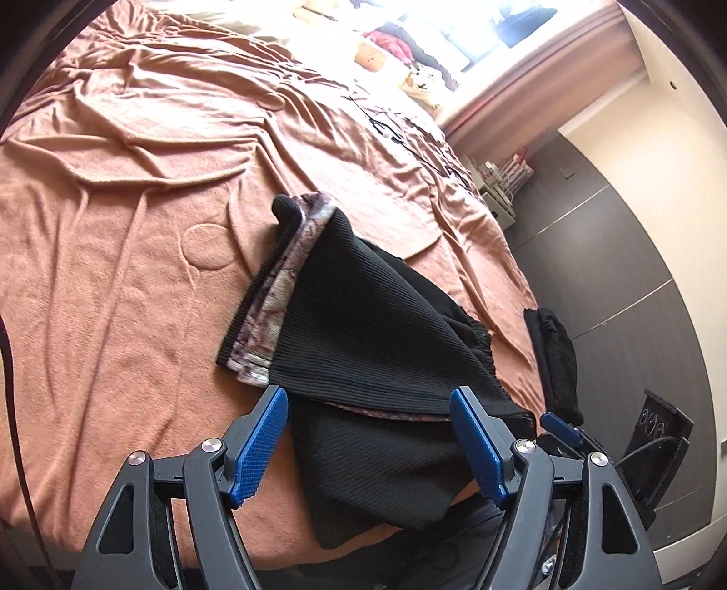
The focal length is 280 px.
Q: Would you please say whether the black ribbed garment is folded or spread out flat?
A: The black ribbed garment is loosely folded over on itself.
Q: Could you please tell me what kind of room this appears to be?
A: It appears to be a bedroom.
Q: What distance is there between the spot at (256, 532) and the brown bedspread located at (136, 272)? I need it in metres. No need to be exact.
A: 0.20
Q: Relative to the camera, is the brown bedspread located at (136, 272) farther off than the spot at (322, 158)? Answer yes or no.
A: No
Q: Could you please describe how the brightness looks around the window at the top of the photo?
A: The area around the window is very bright and overexposed.
